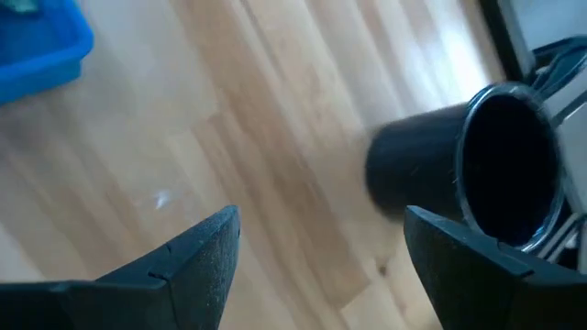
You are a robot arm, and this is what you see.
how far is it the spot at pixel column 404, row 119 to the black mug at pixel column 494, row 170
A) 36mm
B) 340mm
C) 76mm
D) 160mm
C) 76mm
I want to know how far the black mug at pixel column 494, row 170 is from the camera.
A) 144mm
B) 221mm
B) 221mm
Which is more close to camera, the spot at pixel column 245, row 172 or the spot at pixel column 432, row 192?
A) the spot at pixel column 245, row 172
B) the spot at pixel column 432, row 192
B) the spot at pixel column 432, row 192
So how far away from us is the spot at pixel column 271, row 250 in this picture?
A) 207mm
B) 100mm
A) 207mm
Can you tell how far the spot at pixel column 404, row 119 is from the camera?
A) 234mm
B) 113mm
A) 234mm
